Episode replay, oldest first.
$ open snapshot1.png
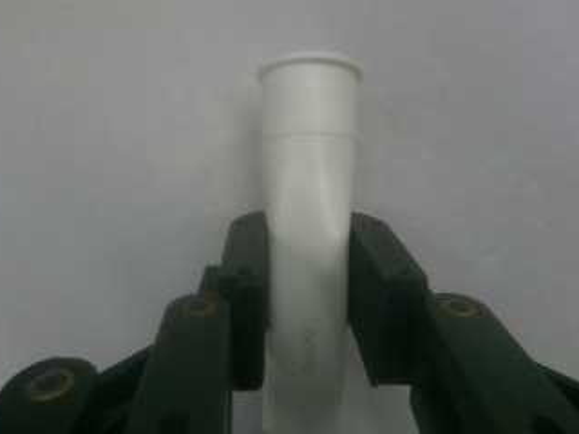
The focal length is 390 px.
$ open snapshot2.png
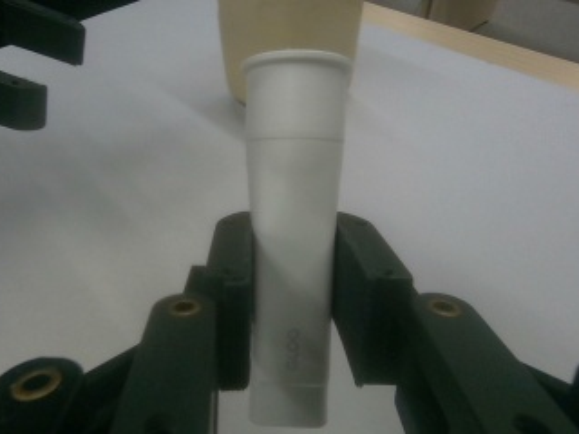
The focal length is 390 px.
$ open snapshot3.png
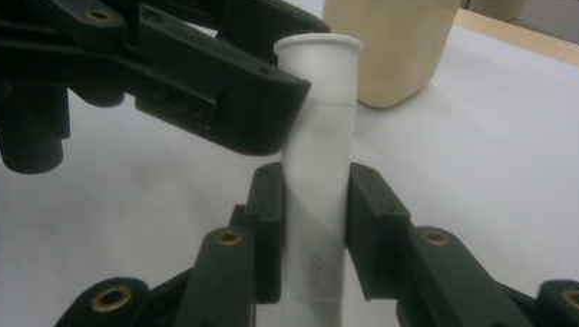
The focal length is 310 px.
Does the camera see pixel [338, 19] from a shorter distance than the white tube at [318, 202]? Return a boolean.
false

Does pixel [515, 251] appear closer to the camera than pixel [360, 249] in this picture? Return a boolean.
false

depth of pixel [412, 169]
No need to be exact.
9 inches

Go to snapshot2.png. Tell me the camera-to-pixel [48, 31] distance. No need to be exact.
8 inches

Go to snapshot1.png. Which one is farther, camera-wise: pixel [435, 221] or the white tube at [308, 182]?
pixel [435, 221]

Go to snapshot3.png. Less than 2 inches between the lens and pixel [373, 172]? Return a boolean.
false

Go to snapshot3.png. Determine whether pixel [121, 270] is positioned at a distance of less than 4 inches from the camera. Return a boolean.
false

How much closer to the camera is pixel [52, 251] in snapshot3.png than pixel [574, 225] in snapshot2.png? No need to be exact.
2 inches

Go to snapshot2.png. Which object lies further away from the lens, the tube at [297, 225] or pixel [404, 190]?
pixel [404, 190]

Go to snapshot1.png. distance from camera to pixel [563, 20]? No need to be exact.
5 inches

